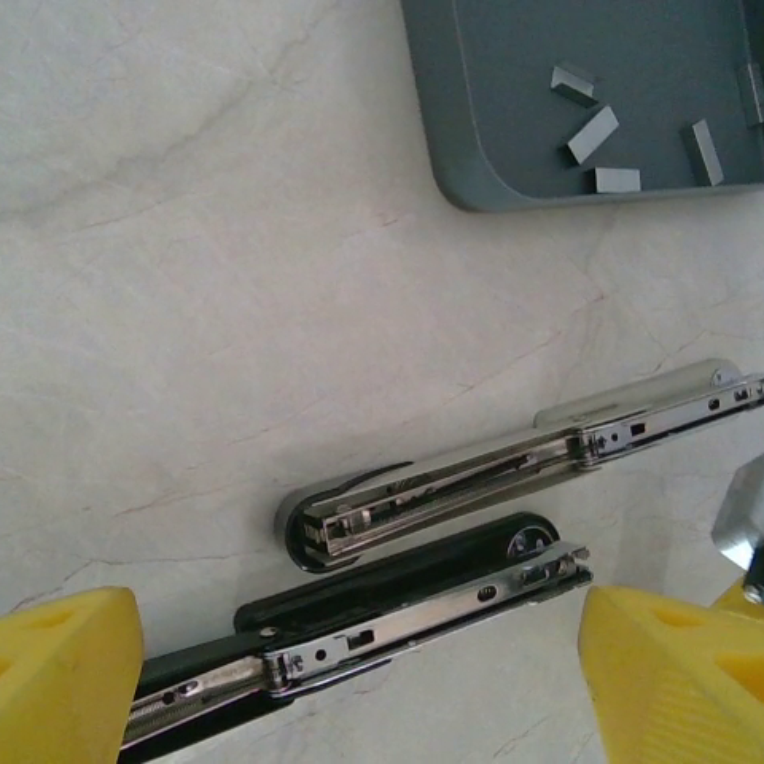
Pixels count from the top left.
Question: how far left-right is the dark grey tray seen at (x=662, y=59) relative to the hand
Options: 0.172 metres left | 0.172 metres right
Answer: 0.172 metres right

Question: Depth reading at the dark grey tray?
Options: 0.346 metres | 0.084 metres | 0.170 metres | 0.041 metres
Answer: 0.346 metres

